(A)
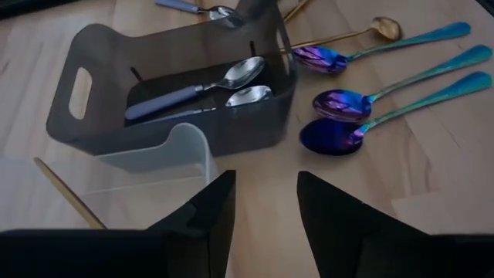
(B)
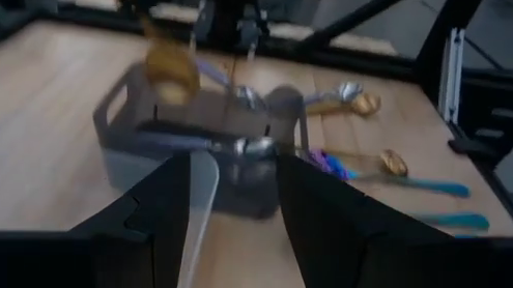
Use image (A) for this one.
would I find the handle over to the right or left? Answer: right
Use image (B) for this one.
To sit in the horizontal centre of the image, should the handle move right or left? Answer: left
